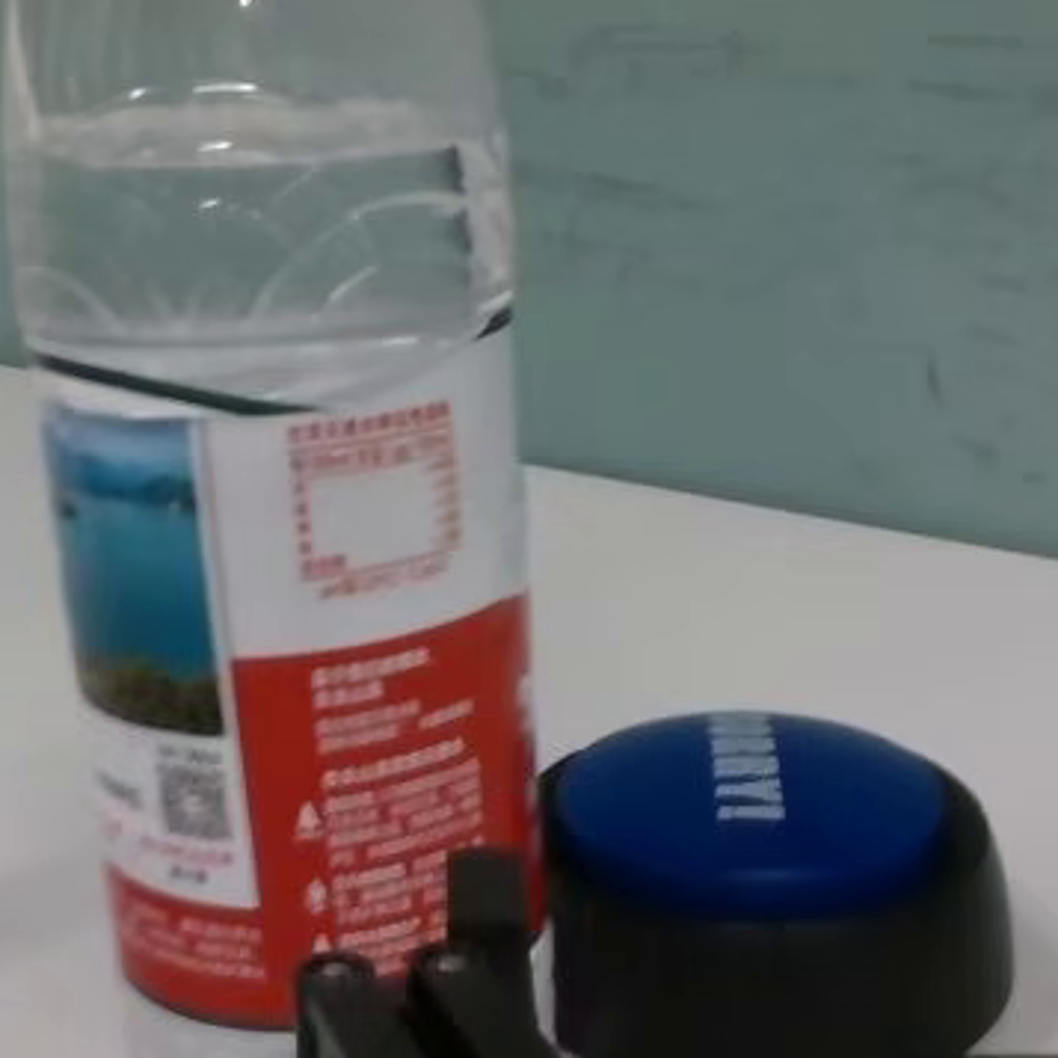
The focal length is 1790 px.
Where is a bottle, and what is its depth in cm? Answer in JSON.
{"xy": [259, 137], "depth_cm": 20.7}
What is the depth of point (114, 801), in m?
0.240
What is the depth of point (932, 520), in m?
0.534
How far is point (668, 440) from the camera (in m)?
0.591
